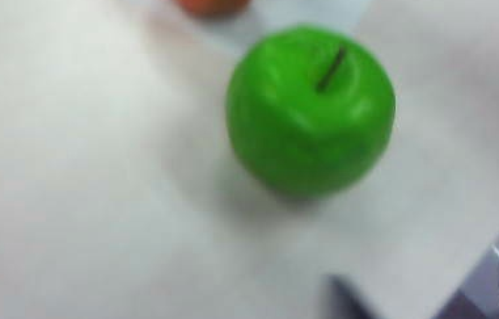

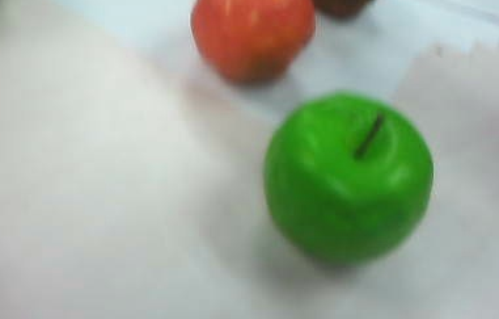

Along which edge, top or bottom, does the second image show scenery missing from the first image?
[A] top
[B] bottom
[A]
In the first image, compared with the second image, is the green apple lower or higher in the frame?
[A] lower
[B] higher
[B]
